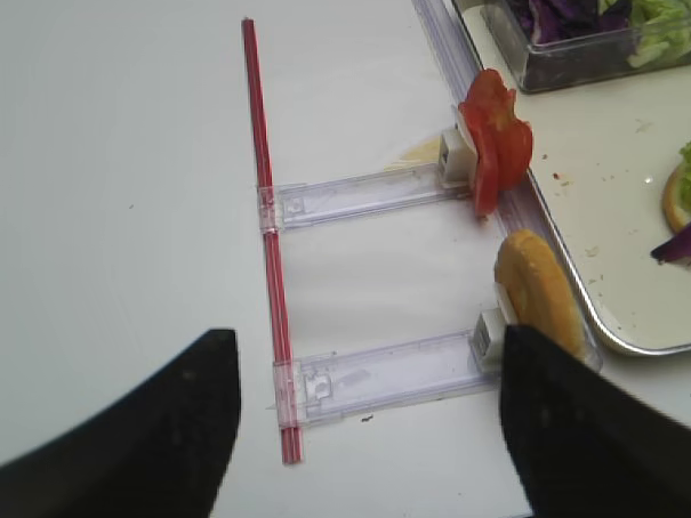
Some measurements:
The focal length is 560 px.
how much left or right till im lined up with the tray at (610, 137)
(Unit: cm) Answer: right by 18.5
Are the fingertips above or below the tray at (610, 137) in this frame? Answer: Below
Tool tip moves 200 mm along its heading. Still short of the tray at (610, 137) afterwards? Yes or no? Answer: Yes
